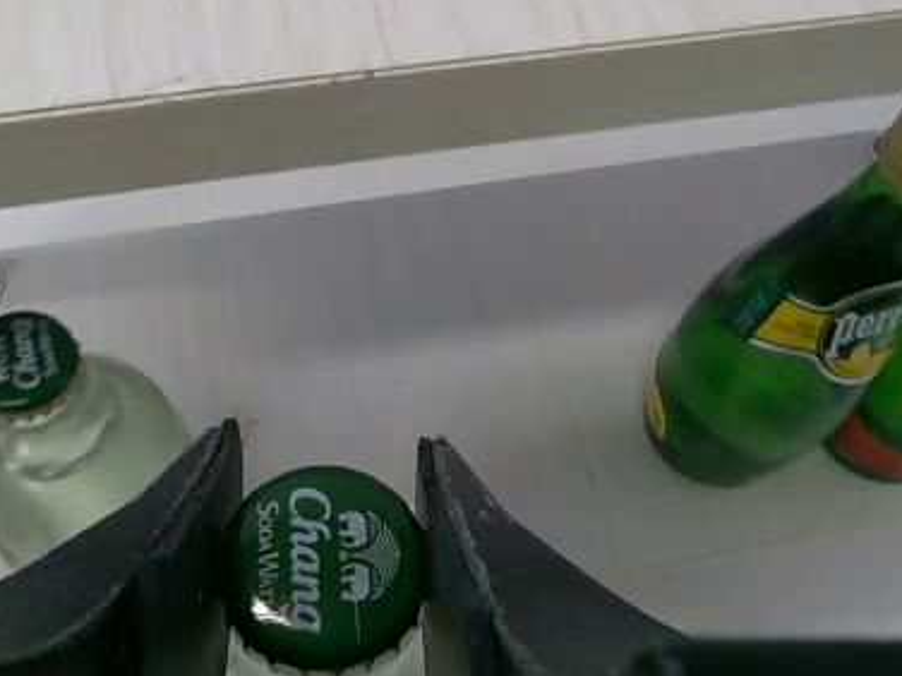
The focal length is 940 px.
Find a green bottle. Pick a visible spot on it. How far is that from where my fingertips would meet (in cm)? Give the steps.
Where the fingertips would meet: pixel (333, 455), depth ≈ 14.9 cm
Green bottle: pixel (788, 336), depth ≈ 29.7 cm
Forward = object depth - fingertip depth = 29.7 - 14.9 = 14.8 cm
Right of the fingertips ≈ 13.8 cm
Down from the fingertips ≈ -2.0 cm
Distance = sqrt(forward^2 + right^2 + down^2) = sqrt(14.8^2 + 13.8^2 + (-2.0)^2) = 20.3 cm
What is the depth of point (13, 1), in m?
0.111
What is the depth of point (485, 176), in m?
0.505
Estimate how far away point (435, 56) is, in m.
0.110
